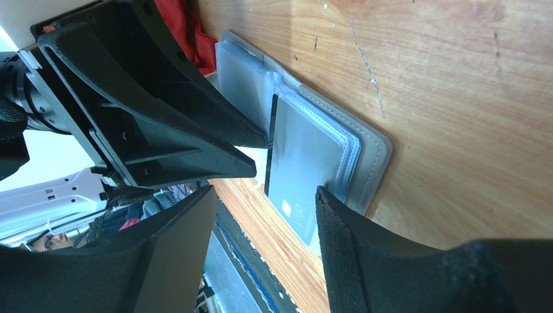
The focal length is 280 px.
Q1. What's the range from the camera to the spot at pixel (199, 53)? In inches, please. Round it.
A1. 10 inches

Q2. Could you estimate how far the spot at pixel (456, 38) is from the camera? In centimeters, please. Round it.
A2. 8 centimeters

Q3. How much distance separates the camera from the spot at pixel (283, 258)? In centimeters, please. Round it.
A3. 26 centimeters

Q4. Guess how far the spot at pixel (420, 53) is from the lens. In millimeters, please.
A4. 92 millimeters

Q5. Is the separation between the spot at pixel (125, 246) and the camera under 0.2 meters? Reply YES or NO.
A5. YES

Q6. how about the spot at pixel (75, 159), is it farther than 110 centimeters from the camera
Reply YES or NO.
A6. NO

